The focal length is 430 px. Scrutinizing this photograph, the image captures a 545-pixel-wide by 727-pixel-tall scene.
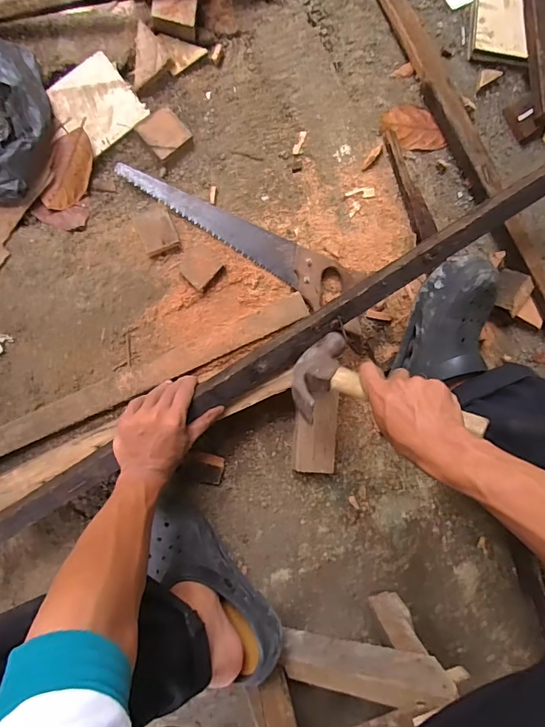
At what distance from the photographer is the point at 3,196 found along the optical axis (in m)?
0.597

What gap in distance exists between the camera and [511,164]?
0.719 metres

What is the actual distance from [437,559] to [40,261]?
30.84 inches

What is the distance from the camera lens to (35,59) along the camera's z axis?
61.5 centimetres

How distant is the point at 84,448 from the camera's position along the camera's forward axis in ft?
1.898

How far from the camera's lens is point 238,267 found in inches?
26.06

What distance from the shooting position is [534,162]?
72.8 centimetres

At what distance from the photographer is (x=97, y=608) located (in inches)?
11.56

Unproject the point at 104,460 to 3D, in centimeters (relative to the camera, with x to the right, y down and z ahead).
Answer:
(-21.5, 12.4, 55.5)

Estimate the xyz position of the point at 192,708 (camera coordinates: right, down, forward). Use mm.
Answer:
(-124, 534, 673)

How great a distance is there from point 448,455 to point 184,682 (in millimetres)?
345

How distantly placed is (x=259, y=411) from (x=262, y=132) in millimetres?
431

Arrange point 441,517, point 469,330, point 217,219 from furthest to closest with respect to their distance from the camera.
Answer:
point 441,517, point 217,219, point 469,330

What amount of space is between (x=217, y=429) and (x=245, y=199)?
356mm

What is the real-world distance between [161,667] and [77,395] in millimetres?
343

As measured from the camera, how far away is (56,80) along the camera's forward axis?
24.61 inches

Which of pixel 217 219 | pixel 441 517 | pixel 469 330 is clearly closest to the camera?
pixel 469 330

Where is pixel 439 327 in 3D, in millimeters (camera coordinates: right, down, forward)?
(226, -49, 589)

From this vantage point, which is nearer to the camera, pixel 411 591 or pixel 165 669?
pixel 165 669

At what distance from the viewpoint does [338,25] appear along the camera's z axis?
2.280ft

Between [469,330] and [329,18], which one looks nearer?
[469,330]

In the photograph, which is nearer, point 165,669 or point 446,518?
point 165,669

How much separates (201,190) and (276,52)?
9.45 inches
